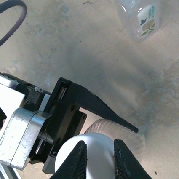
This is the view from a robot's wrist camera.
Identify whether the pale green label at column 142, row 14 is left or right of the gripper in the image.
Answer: right
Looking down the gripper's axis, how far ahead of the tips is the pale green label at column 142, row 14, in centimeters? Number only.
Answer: 19.6
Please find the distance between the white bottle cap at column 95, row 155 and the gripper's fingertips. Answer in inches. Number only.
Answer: 0.2
